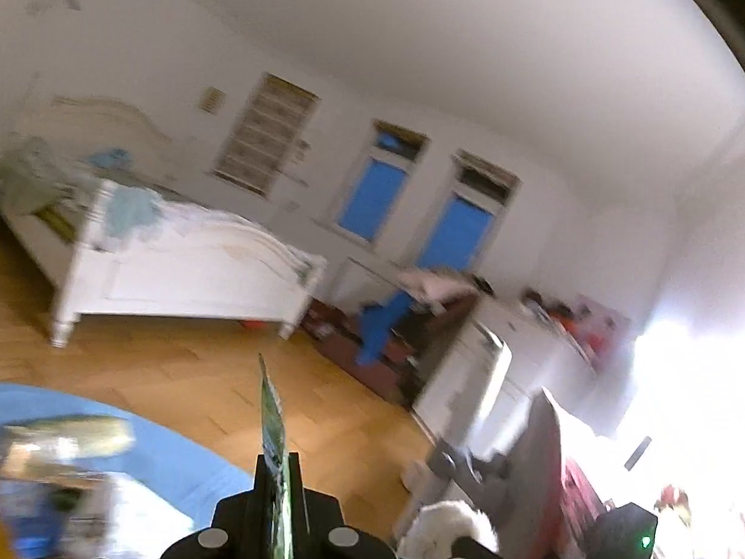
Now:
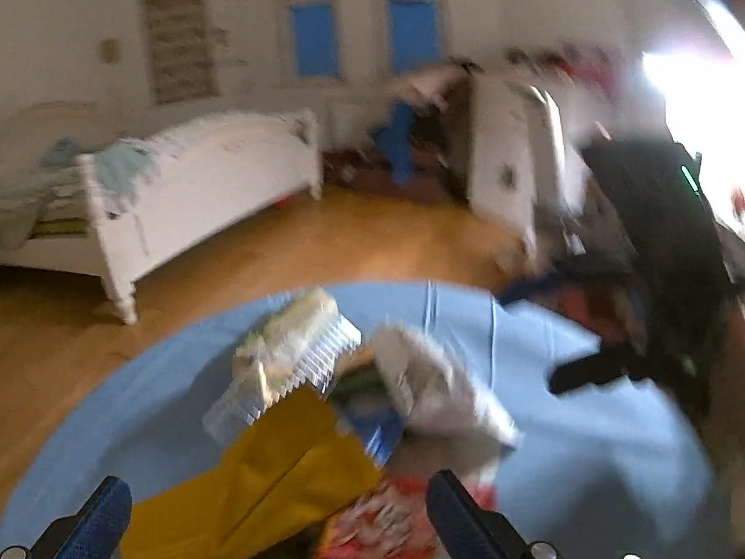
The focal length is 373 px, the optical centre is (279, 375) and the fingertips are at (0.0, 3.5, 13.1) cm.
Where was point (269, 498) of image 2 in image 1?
out of view
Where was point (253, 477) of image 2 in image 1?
out of view
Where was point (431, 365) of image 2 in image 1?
[105, 526]
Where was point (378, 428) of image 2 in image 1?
[46, 538]
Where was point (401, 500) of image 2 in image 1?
out of view
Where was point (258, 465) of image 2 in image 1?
out of view
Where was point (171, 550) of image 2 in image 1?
out of view
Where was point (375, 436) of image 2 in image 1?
[37, 540]
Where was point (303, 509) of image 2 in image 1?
out of view
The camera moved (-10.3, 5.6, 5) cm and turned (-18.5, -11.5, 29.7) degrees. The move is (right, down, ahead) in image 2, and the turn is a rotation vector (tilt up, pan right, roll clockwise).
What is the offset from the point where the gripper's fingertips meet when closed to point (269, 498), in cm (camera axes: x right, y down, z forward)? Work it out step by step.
Same point in image 1: out of view, so can't triangulate
Depth ≈ 14.6 cm
Right of the camera ≈ -0.4 cm
Down from the camera ≈ 5.0 cm
Offset = (right, down, depth) - fingertips = (-0.4, 5.0, 14.6) - (0.0, 3.5, 13.1) = (-0.4, 1.5, 1.5) cm
Between the fingers? no
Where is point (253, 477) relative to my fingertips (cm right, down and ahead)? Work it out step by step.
Same point in image 1: out of view, so can't triangulate
Depth ≈ 15.1 cm
Right of the camera ≈ -1.1 cm
Down from the camera ≈ 4.3 cm
Offset = (right, down, depth) - fingertips = (-1.1, 4.3, 15.1) - (0.0, 3.5, 13.1) = (-1.1, 0.8, 2.0) cm
Between the fingers? no
